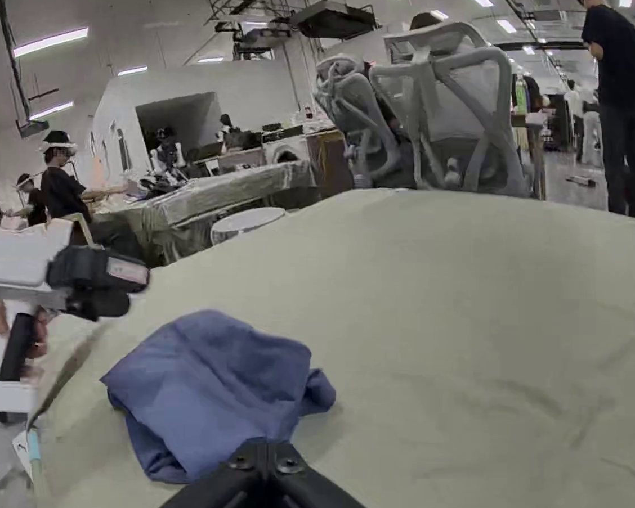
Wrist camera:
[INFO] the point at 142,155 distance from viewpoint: 547.8 cm
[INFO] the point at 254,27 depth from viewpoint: 602.0 cm
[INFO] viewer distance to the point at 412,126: 114.9 cm
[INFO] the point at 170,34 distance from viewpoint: 568.9 cm
